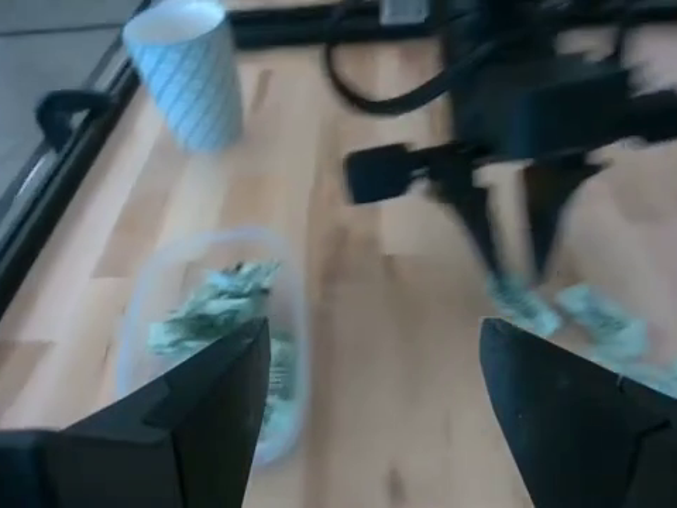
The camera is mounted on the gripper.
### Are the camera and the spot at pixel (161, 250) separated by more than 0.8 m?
No.

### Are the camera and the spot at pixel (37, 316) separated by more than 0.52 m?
No.

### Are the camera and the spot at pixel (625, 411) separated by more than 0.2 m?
No.

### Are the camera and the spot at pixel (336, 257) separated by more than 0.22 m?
Yes.

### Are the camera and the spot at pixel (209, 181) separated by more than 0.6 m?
No.

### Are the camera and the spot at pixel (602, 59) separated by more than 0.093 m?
Yes.

